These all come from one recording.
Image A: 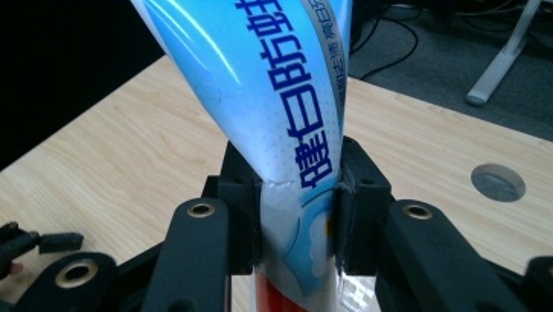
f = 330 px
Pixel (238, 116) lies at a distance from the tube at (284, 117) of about 1.0 centimetres.
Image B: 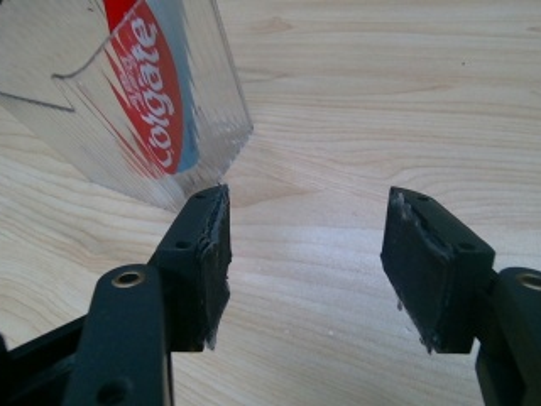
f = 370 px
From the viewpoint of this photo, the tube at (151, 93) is 16.5 centimetres away.
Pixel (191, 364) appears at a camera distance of 17.1 centimetres.
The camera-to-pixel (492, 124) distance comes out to 20.3 centimetres.
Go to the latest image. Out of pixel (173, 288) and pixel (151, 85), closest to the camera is pixel (173, 288).
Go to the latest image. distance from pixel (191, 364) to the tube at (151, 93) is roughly 12.5 centimetres
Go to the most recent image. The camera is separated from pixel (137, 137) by 16.7 centimetres.
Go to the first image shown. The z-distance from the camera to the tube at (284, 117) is 7.4 centimetres.
